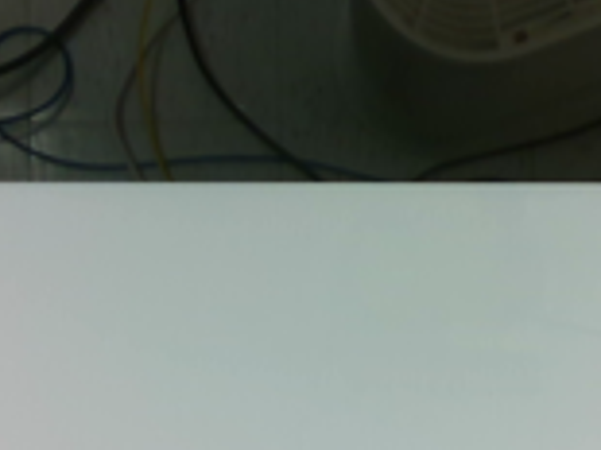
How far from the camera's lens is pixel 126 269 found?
466 mm

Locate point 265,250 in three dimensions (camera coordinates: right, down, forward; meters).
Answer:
(-0.014, 0.010, 0.465)

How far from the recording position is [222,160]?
146.3cm

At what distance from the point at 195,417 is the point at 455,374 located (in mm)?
101

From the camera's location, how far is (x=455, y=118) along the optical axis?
1274mm

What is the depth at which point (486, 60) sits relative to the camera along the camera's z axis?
1008 millimetres

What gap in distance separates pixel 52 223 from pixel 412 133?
1004 mm

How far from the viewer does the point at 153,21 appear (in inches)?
58.36

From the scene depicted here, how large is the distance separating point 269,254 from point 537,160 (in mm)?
1015

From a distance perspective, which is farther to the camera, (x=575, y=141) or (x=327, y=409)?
(x=575, y=141)

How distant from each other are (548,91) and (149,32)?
52.9cm

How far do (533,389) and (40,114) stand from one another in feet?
3.68

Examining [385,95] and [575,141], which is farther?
[575,141]

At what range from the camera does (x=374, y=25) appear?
1059mm

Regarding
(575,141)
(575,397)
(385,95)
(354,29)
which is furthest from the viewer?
(575,141)

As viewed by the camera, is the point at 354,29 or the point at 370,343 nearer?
the point at 370,343

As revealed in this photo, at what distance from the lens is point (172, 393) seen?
45.9 centimetres

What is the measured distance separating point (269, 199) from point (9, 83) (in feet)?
3.57

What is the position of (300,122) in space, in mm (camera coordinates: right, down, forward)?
(0, -126, 1458)

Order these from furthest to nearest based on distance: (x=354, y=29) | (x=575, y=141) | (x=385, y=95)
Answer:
1. (x=575, y=141)
2. (x=385, y=95)
3. (x=354, y=29)

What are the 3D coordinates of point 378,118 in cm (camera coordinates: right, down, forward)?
(9.5, -13.0, 145.2)

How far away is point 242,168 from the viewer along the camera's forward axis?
4.794 ft

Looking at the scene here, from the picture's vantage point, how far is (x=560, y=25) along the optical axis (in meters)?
1.01
